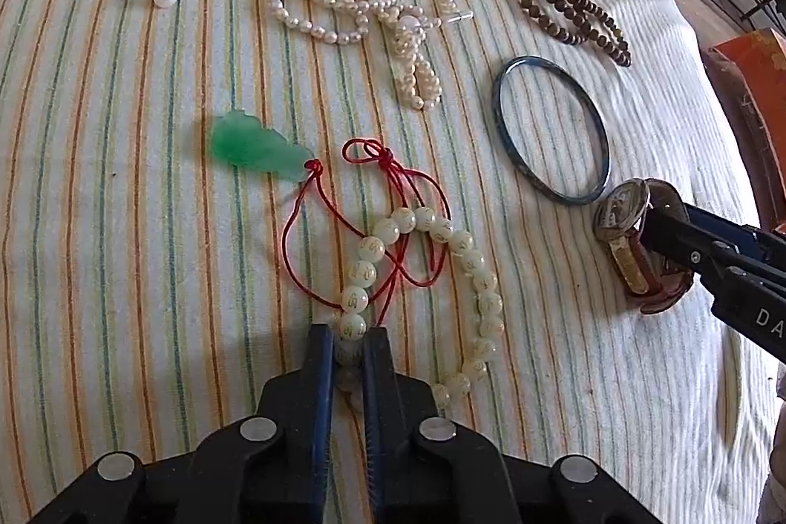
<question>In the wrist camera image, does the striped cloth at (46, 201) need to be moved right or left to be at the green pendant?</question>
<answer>right</answer>
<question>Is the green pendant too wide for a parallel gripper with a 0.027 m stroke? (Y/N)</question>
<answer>N</answer>
